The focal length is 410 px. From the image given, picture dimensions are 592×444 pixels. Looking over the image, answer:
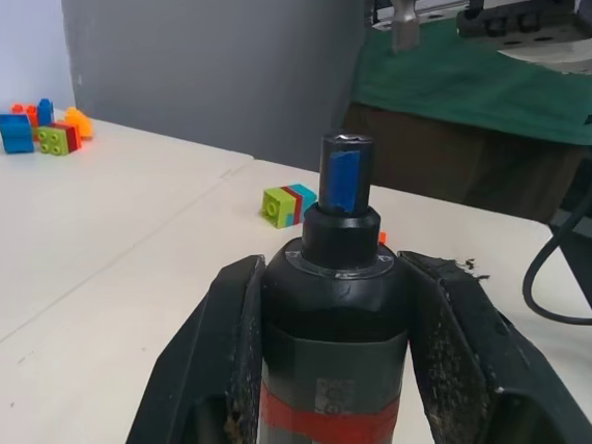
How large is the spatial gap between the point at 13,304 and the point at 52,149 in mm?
316

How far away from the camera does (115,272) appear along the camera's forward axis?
12.75 inches

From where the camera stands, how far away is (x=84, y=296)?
29.5cm

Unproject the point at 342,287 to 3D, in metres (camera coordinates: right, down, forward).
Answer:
(0.009, 0.013, 0.081)

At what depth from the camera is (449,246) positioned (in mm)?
430

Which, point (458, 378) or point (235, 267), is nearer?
point (458, 378)

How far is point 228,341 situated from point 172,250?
1.021 feet

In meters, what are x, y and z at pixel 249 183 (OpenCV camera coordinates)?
(-0.058, -0.048, 0.515)

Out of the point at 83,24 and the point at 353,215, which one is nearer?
the point at 353,215

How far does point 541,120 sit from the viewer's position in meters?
0.598

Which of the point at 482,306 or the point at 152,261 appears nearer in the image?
the point at 482,306

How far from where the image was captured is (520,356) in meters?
0.062

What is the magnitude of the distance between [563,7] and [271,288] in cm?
14.1

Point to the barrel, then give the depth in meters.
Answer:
(329, 323), 0.080 meters

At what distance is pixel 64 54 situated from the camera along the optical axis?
2.401ft

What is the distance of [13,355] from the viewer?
24.1 centimetres

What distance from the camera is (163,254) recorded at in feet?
1.162

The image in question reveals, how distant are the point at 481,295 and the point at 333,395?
36mm
